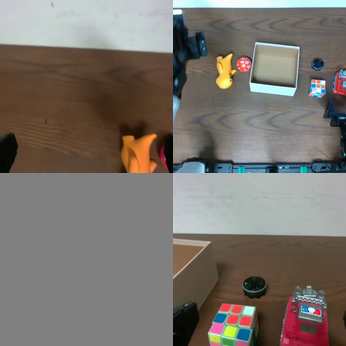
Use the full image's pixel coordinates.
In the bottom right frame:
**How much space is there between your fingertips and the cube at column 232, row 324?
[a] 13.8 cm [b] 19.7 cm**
[a]

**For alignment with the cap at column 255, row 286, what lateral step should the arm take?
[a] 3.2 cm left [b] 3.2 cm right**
[a]

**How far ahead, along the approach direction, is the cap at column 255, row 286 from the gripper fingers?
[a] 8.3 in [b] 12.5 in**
[a]

